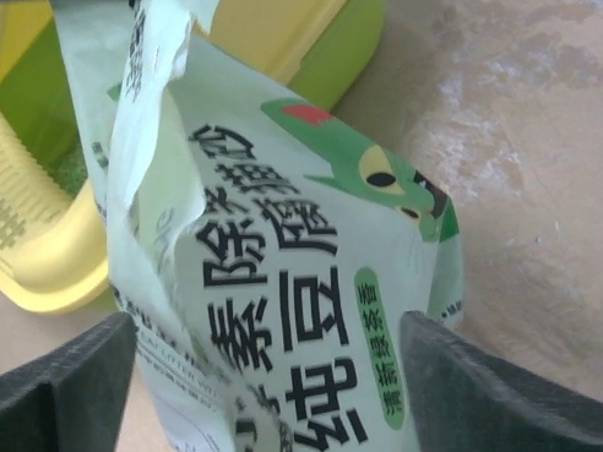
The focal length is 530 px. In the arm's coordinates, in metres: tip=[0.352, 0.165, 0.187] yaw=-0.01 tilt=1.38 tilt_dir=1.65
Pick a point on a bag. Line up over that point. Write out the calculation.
Bag: at (286, 239)
Going straight down, the gripper lands at: (283, 332)
Error right in the picture ≈ 0.003 m
Error up in the picture ≈ 0.030 m
Picture right, in the arm's axes = (cos(yaw), sin(yaw)) = (cos(-0.01), sin(-0.01)) = (1.000, -0.010)
Picture up, in the arm's axes = (-sin(yaw), cos(yaw)) = (0.010, 1.000)
Move = error right × picture right + error up × picture up = 0.003 × (1.000, -0.010) + 0.030 × (0.010, 1.000) = (0.003, 0.030) m
Target = tip + move = (0.352, 0.165) + (0.003, 0.030) = (0.355, 0.195) m
Distance to move = √(0.003² + 0.030²) = 0.030 m
Already lined up (within 0.02 m)? 0.030 ≥ 0.02, so no
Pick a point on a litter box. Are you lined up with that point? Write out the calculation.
Litter box: at (299, 17)
Going straight down, the gripper lands at: (283, 332)
Error right in the picture ≈ -0.015 m, after correcting for the viewing angle (in raw pixels, the point is right of the landing spot)
Error up in the picture ≈ 0.216 m
Picture right, in the arm's axes = (cos(yaw), sin(yaw)) = (cos(-0.01), sin(-0.01)) = (1.000, -0.010)
Picture up, in the arm's axes = (-sin(yaw), cos(yaw)) = (0.010, 1.000)
Move = error right × picture right + error up × picture up = -0.015 × (1.000, -0.010) + 0.216 × (0.010, 1.000) = (-0.013, 0.216) m
Target = tip + move = (0.352, 0.165) + (-0.013, 0.216) = (0.339, 0.381) m
Distance to move = √((-0.013)² + 0.216²) = 0.216 m
Lined up (within 0.02 m)? 0.216 ≥ 0.02, so no
